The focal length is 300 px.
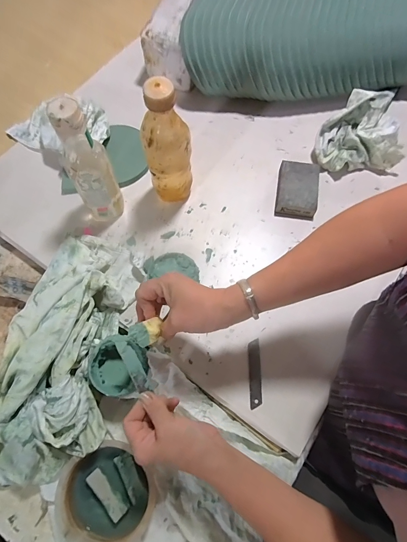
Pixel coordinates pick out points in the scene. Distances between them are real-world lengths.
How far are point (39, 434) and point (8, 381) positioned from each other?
0.079m

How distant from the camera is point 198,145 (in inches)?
23.90

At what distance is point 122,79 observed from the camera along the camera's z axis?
697 millimetres

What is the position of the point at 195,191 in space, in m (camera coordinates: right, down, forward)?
(-0.016, -0.148, 0.574)

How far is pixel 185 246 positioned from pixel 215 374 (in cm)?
22.0

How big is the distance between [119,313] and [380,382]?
1.185ft

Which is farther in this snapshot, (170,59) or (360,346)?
(170,59)

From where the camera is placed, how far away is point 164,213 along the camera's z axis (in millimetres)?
554

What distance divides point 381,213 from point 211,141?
1.339ft

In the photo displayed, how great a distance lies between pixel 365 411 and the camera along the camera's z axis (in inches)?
10.32

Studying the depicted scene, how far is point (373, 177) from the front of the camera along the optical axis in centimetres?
58.4

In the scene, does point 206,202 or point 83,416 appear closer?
point 83,416

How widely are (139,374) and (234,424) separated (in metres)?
0.164

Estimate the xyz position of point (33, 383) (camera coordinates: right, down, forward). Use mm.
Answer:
(-213, 141, 362)

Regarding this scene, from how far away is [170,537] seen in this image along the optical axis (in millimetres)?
376

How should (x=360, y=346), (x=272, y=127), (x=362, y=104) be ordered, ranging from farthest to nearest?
(x=272, y=127), (x=362, y=104), (x=360, y=346)

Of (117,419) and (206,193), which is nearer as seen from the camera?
(117,419)

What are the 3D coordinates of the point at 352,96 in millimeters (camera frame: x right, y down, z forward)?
(271, -317, 576)

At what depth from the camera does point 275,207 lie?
21.79 inches

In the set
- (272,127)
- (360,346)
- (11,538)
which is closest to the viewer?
(360,346)

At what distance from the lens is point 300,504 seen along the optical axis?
310mm

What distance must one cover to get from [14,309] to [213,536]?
46.3 cm

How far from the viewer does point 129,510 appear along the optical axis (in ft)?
1.241
